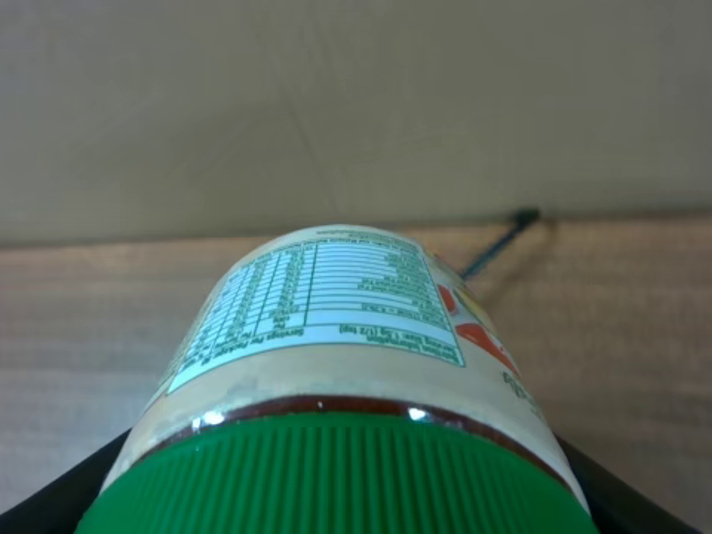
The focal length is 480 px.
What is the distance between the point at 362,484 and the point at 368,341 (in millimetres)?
23

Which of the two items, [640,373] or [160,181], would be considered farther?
[160,181]

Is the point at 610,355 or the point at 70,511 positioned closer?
the point at 70,511

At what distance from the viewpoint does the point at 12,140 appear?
27.0 centimetres

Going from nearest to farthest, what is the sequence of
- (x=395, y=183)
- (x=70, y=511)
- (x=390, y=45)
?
(x=70, y=511) → (x=390, y=45) → (x=395, y=183)

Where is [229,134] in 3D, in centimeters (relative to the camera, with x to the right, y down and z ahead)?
(-6.5, -6.8, 24.3)

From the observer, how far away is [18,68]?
0.222m

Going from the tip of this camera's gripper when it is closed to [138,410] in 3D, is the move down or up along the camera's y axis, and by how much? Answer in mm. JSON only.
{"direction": "down", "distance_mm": 47}

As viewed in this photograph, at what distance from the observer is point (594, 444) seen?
8.05 inches

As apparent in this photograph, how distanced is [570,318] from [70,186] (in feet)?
1.003

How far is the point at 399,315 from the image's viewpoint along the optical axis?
0.078 m

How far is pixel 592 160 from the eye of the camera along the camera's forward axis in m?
0.226

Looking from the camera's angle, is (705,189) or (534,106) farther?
(705,189)

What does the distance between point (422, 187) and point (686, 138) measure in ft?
0.388

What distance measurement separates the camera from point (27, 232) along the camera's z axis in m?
0.363

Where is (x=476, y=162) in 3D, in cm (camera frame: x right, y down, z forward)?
(5.9, -5.1, 23.7)

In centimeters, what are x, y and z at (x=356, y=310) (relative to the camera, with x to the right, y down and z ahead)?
(0.0, 0.7, 7.7)

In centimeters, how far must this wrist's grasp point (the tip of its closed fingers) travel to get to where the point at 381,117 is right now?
16.3

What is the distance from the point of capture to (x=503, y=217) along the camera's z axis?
271 millimetres

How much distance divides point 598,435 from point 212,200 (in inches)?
9.46

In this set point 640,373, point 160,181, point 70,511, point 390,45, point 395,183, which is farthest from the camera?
point 160,181

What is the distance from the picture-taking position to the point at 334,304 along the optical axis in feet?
0.254

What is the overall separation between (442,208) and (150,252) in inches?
8.07

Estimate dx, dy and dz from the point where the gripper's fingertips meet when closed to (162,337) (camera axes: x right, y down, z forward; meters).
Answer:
(-0.116, 0.009, 0.198)

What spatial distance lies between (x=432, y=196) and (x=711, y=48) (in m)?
0.131

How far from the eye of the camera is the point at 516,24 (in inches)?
6.81

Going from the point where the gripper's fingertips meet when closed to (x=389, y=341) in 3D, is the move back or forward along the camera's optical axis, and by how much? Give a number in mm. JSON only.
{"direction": "back", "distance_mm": 24}
